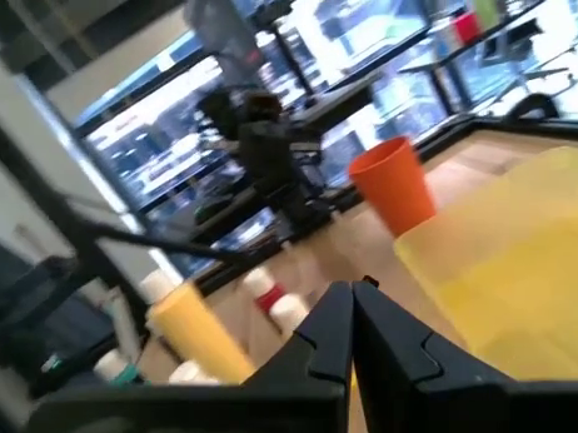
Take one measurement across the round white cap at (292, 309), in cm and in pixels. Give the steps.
Physical size ≈ 2.7 cm
Edge pixels: (276, 322), (303, 301)
Size in the image = √((303 - 276)² + (322 - 301)²) = 34 px
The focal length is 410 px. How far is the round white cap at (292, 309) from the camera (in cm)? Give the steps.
Depth = focal length · physical size / size in the image = 410 · 2.7 / 34 = 32.6 cm
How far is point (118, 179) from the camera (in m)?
3.62
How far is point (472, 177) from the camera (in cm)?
59.6
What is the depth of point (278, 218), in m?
0.83
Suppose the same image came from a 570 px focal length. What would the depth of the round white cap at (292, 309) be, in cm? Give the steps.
Depth = focal length · physical size / size in the image = 570 · 2.7 / 34 = 45.3 cm
